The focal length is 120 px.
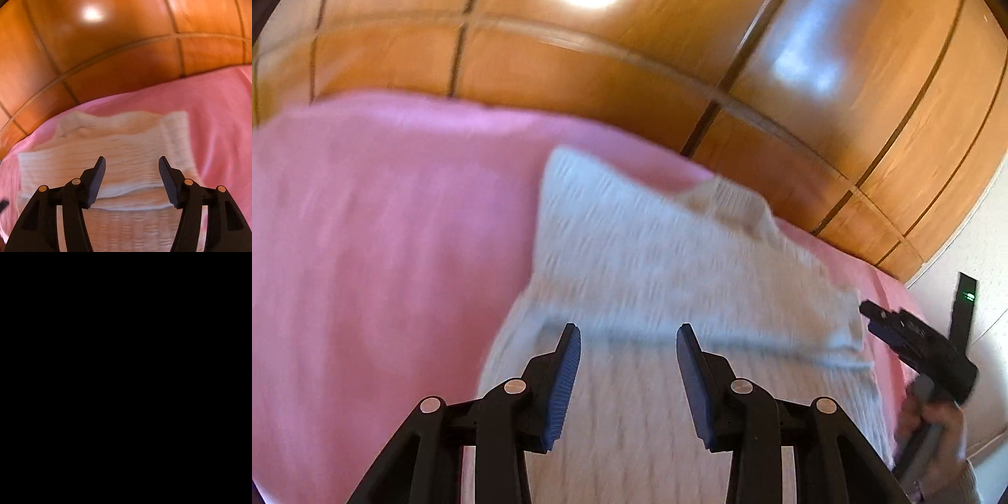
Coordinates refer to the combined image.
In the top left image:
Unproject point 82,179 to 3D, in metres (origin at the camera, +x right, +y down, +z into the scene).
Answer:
(-0.031, 0.037, 0.075)

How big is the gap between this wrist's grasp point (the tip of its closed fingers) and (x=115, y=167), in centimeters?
2.8

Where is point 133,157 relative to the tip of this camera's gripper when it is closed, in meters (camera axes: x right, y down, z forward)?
(0.003, -0.001, 0.019)

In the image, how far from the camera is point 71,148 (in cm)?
19.1

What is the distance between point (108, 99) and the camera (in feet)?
1.12

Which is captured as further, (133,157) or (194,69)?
(194,69)

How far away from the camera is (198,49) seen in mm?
264

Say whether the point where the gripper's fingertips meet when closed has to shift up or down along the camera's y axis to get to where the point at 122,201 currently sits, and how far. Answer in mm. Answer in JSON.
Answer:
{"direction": "down", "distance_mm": 40}

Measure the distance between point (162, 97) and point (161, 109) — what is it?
41 mm

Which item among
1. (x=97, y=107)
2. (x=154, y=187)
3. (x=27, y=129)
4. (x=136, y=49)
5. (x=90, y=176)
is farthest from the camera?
(x=27, y=129)

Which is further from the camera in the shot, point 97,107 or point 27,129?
point 27,129

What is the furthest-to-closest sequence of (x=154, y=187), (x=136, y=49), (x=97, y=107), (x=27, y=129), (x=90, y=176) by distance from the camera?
(x=27, y=129), (x=97, y=107), (x=136, y=49), (x=154, y=187), (x=90, y=176)

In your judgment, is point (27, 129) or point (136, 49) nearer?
point (136, 49)

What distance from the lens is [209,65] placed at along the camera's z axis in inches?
11.64

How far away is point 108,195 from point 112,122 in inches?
5.26

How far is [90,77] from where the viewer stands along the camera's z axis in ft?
1.03

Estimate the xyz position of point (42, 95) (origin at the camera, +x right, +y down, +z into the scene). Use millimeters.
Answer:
(-282, -104, 324)

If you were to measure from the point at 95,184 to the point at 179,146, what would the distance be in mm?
126

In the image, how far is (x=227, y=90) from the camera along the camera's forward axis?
194mm

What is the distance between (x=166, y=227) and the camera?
91 mm

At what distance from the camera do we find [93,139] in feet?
0.64

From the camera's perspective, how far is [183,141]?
0.521ft

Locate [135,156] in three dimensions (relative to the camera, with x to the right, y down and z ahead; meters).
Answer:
(0.012, 0.038, 0.147)

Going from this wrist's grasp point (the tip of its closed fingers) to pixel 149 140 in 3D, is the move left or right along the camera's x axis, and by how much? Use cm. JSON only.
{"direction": "right", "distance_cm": 2.7}

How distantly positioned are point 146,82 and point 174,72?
96mm

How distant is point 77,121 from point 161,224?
0.790ft

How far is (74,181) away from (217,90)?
0.997 feet
